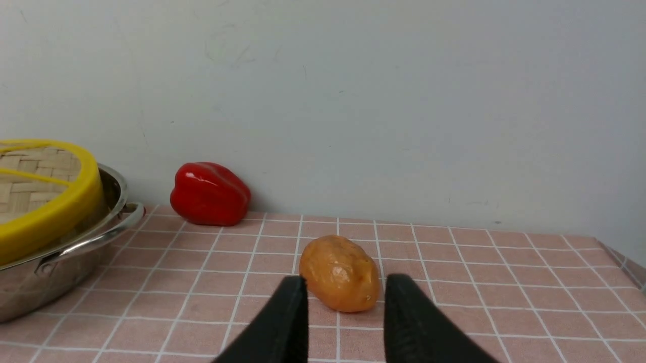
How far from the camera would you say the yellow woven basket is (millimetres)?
411
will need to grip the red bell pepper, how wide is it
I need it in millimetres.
89
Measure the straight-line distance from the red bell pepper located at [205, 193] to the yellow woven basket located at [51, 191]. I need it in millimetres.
165
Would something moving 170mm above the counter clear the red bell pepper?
yes
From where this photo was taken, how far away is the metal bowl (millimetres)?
373
